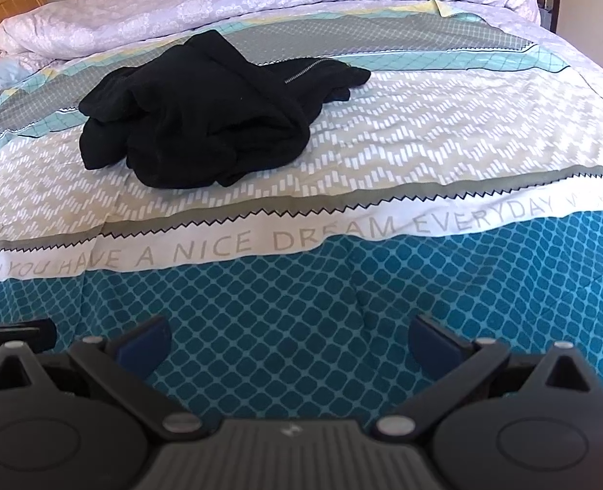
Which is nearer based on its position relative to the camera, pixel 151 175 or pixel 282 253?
pixel 282 253

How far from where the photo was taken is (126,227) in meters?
0.251

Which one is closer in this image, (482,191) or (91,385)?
(91,385)

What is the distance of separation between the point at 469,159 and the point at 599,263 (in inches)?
5.43

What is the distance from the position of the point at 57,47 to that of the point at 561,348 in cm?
130.0

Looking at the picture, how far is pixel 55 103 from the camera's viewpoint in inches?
20.52

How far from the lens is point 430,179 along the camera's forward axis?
25.9cm

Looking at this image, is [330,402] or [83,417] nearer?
[83,417]

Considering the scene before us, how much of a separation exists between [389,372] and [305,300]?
5.8cm

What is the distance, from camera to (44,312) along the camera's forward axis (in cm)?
19.6

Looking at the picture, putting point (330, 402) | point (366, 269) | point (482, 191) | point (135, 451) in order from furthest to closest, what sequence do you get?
point (482, 191), point (366, 269), point (330, 402), point (135, 451)

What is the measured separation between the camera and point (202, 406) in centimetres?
15.0

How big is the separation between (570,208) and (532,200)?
0.111ft

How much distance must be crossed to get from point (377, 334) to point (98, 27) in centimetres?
115.9

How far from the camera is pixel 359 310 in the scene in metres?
0.185

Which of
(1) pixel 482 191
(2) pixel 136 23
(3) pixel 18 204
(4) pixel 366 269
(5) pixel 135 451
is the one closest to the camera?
(5) pixel 135 451

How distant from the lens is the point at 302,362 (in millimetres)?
165

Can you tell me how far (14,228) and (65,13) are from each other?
3.867 feet

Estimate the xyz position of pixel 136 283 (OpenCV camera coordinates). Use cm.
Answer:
(-10.2, 2.4, 21.0)

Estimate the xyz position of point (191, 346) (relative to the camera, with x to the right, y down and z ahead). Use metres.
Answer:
(-0.056, 0.052, 0.176)

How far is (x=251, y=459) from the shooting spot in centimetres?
4.9

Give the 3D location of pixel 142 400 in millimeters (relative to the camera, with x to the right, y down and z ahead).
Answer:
(-31, 31, 62)

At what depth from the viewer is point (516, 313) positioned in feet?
0.557
